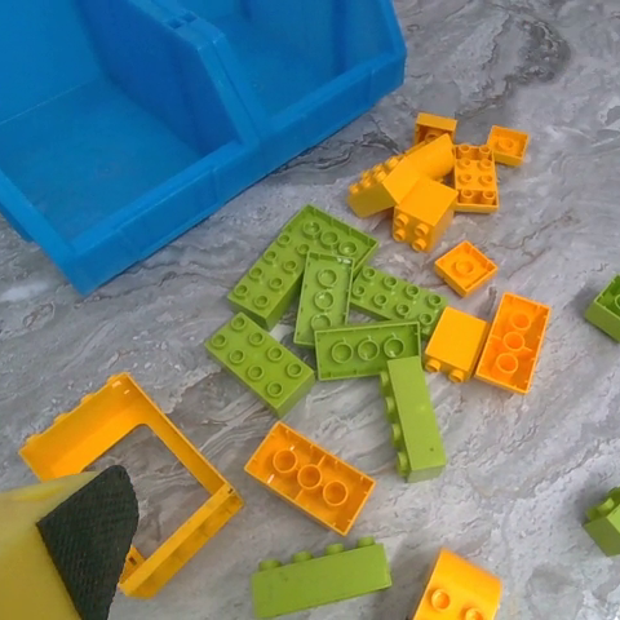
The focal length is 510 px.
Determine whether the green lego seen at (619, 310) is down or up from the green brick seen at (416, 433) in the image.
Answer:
Up
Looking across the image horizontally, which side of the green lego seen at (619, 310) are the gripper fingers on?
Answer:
Left
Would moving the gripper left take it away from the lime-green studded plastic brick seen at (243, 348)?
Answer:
No
